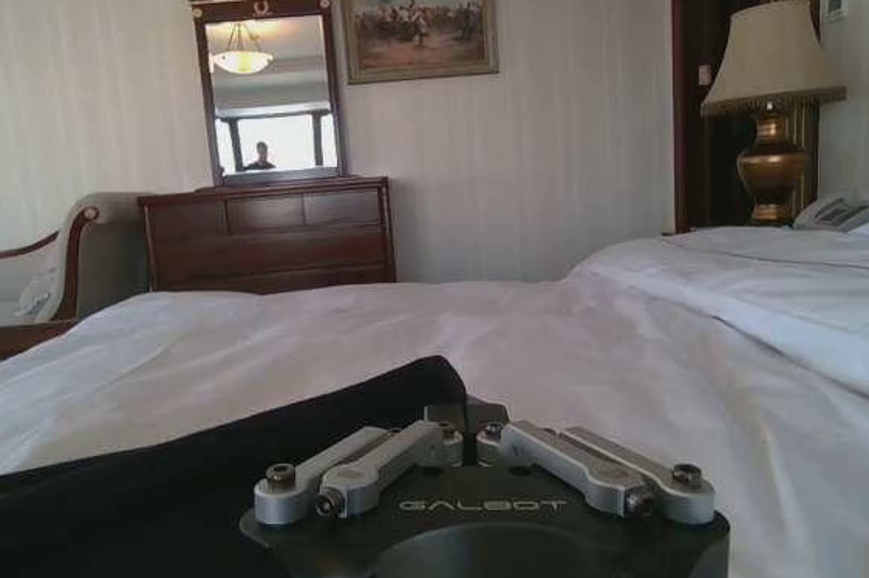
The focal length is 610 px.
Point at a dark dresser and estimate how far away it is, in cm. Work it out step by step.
Pixel: (317, 232)
Edge pixels: (149, 248), (390, 228)
Apparent size = sqrt((390 - 149)^2 + (248 - 228)^2) = 242 px
Real size ≈ 112.5 cm
Depth = focal length * real size / apparent size = 610 * 112.5 / 242 = 283.6 cm
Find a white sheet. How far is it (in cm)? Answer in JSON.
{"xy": [812, 439], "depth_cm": 46.3}
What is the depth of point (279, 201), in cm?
280.8
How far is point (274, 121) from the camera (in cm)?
317.6
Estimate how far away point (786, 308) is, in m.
0.69
